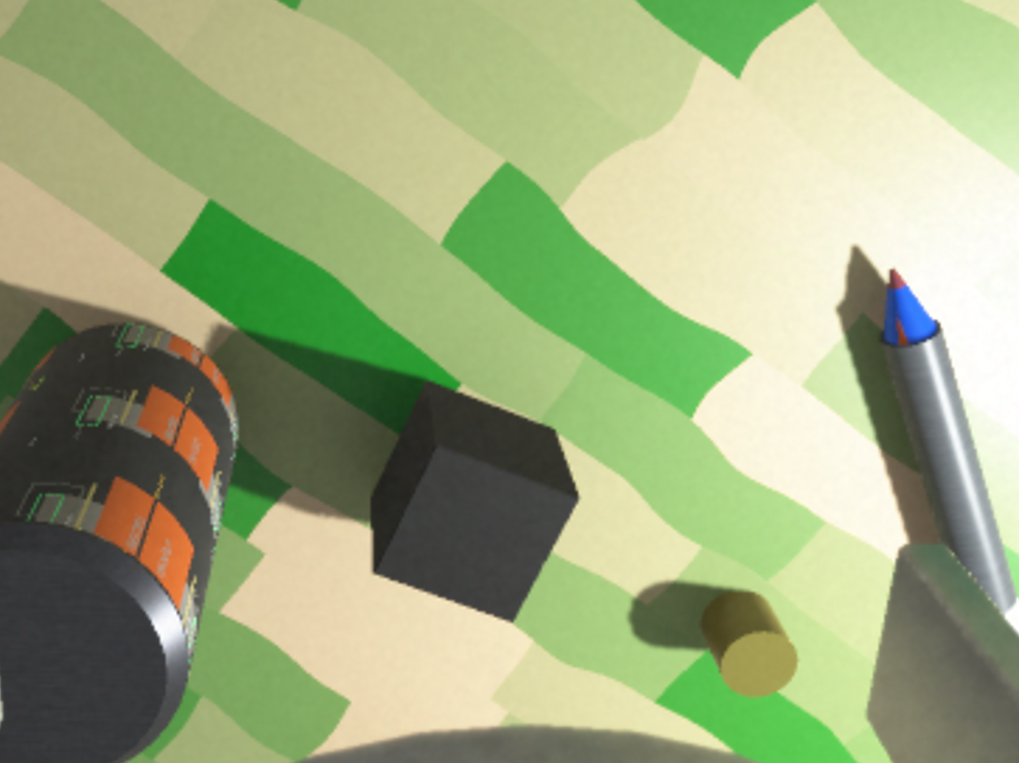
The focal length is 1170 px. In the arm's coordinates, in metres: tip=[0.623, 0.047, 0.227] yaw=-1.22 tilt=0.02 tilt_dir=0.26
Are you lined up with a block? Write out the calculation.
Block: pixel (470, 503)
Spot straight below the gripper: (388, 158)
Gap right in the picture ≈ 0.023 m
Gap up in the picture ≈ -0.087 m
Picture right, in the arm's axes = (cos(yaw), sin(yaw)) = (cos(-1.22), sin(-1.22)) = (0.344, -0.939)
Picture up, in the arm's axes = (-sin(yaw), cos(yaw)) = (0.939, 0.344)
Move = gap right × picture right + gap up × picture up = 0.023 × (0.344, -0.939) + (-0.087) × (0.939, 0.344) = (-0.074, -0.052) m
Goal = tip + move = (0.623, 0.047) + (-0.074, -0.052) = (0.549, -0.005) m
Length of the move = √((-0.074)² + (-0.052)²) = 0.090 m
Lined up (within 0.02 m)? 0.090 ≥ 0.02, so no
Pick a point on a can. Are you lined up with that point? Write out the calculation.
Can: pixel (96, 545)
Spot straight below the gripper: (388, 158)
Gap right in the picture ≈ -0.063 m
Gap up in the picture ≈ -0.055 m
Picture right, in the arm's axes = (cos(yaw), sin(yaw)) = (cos(-1.22), sin(-1.22)) = (0.344, -0.939)
Picture up, in the arm's axes = (-sin(yaw), cos(yaw)) = (0.939, 0.344)
Move = gap right × picture right + gap up × picture up = -0.063 × (0.344, -0.939) + (-0.055) × (0.939, 0.344) = (-0.073, 0.040) m
Goal = tip + move = (0.623, 0.047) + (-0.073, 0.040) = (0.550, 0.087) m
Length of the move = √((-0.073)² + 0.040²) = 0.083 m
Lined up (within 0.02 m)? 0.083 ≥ 0.02, so no
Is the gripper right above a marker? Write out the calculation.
Marker: pixel (944, 444)
Spot straight below the gripper: (388, 158)
Gap right in the picture ≈ 0.170 m
Gap up in the picture ≈ -0.082 m
Picture right, in the arm's axes = (cos(yaw), sin(yaw)) = (cos(-1.22), sin(-1.22)) = (0.344, -0.939)
Picture up, in the arm's axes = (-sin(yaw), cos(yaw)) = (0.939, 0.344)
Move = gap right × picture right + gap up × picture up = 0.170 × (0.344, -0.939) + (-0.082) × (0.939, 0.344) = (-0.019, -0.188) m
Goal = tip + move = (0.623, 0.047) + (-0.019, -0.188) = (0.604, -0.141) m
Length of the move = √((-0.019)² + (-0.188)²) = 0.189 m
Lined up (within 0.02 m)? 0.189 ≥ 0.02, so no
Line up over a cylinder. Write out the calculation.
Cylinder: pixel (748, 643)
Spot straight below the gripper: (388, 158)
Gap right in the picture ≈ 0.116 m
Gap up in the picture ≈ -0.149 m
Picture right, in the arm's axes = (cos(yaw), sin(yaw)) = (cos(-1.22), sin(-1.22)) = (0.344, -0.939)
Picture up, in the arm's axes = (-sin(yaw), cos(yaw)) = (0.939, 0.344)
Move = gap right × picture right + gap up × picture up = 0.116 × (0.344, -0.939) + (-0.149) × (0.939, 0.344) = (-0.100, -0.160) m
Goal = tip + move = (0.623, 0.047) + (-0.100, -0.160) = (0.523, -0.113) m
Length of the move = √((-0.100)² + (-0.160)²) = 0.189 m
Lined up to begin with (within 0.02 m)? 0.189 ≥ 0.02, so no
